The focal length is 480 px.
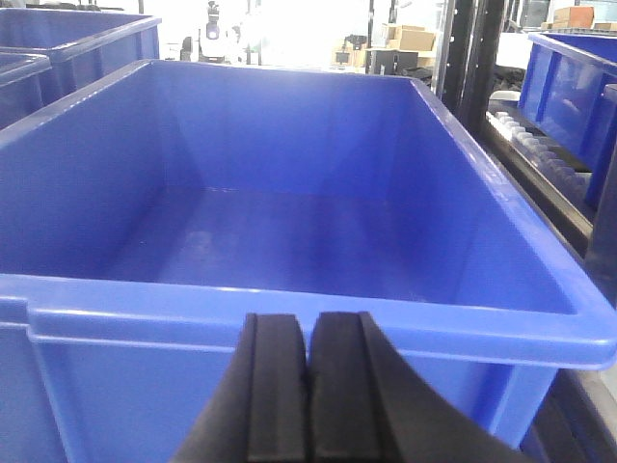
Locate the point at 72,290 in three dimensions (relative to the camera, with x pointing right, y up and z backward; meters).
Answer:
(-0.097, -0.031, -0.198)

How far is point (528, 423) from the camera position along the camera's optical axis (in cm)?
22.8

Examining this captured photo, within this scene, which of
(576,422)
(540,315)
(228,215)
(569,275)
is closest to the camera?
(540,315)

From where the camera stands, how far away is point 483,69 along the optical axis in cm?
80.7

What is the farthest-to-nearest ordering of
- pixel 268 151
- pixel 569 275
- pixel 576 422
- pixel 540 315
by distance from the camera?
pixel 268 151
pixel 576 422
pixel 569 275
pixel 540 315

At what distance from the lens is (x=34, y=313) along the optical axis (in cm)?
18.8

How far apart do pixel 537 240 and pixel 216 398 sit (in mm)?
223

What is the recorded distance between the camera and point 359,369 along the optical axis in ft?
0.288

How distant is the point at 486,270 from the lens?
1.014 feet

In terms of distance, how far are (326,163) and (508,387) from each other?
47.0 centimetres

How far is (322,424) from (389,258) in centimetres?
46.9

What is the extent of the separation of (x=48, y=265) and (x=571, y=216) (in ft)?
2.038

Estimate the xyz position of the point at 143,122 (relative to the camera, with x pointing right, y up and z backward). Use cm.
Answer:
(-19.8, 11.1, -57.5)

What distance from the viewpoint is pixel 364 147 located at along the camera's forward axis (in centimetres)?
64.2

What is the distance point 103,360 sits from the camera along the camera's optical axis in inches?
8.18

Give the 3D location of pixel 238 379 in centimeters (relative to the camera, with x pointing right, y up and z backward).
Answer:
(-1.3, -3.0, -8.6)

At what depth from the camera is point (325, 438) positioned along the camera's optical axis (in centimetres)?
7.1

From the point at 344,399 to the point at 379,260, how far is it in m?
0.453

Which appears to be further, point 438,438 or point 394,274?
point 394,274

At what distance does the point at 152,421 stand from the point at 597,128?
0.782 metres

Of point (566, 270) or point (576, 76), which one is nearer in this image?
point (566, 270)

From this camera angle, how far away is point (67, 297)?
0.638ft

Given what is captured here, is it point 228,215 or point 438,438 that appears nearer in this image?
point 438,438
